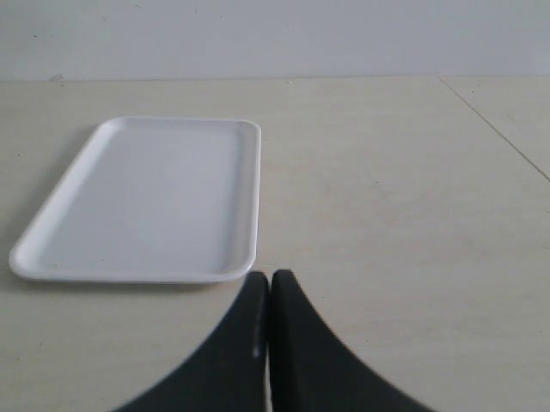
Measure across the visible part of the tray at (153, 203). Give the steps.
Real size ≈ 19.6 cm
Edges: (49, 197), (258, 202)
Apparent size = √((258 - 49)² + (202 - 197)²) = 209 px
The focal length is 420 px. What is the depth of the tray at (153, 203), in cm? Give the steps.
Distance from the camera = focal length · real size / apparent size = 420 · 19.6 / 209 = 39.4 cm
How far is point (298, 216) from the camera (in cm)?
40.3
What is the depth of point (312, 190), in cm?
43.7
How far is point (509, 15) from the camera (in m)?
0.643
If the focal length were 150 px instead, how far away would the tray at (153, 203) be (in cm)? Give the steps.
Distance from the camera = focal length · real size / apparent size = 150 · 19.6 / 209 = 14.1 cm
